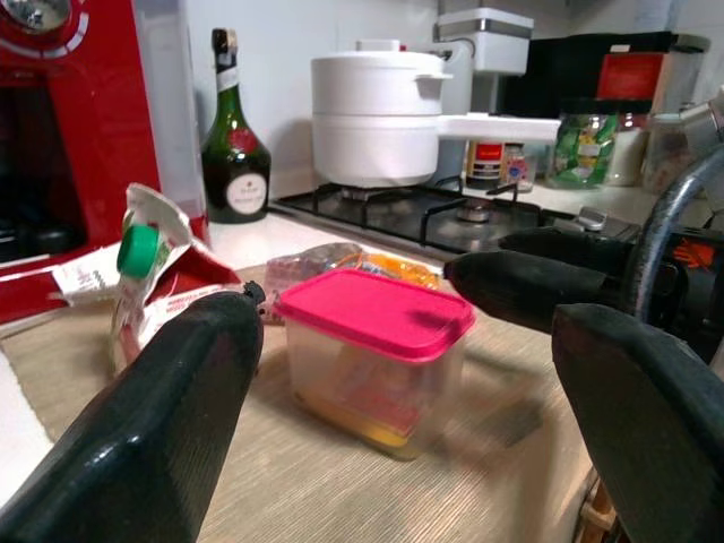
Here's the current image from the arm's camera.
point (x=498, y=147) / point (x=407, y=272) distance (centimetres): 56.3
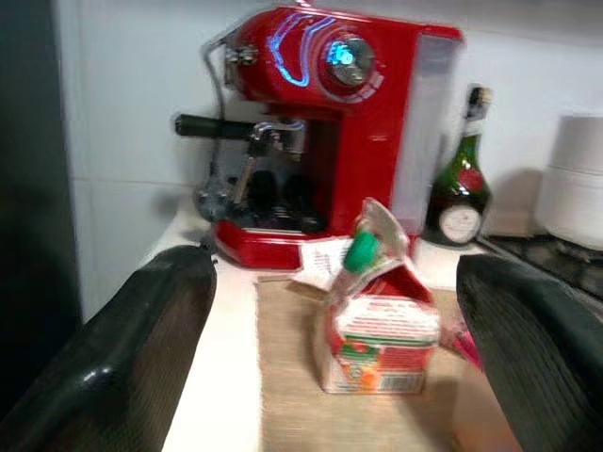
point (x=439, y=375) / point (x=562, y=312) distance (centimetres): 23.4
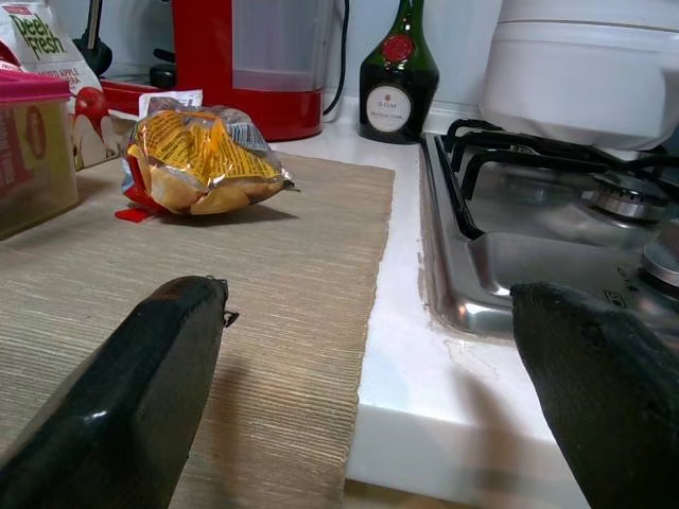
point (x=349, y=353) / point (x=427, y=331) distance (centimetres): 3.7
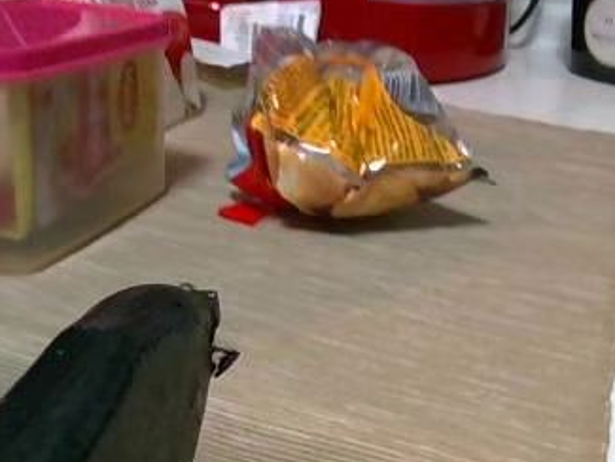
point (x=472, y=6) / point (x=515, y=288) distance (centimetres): 31.3
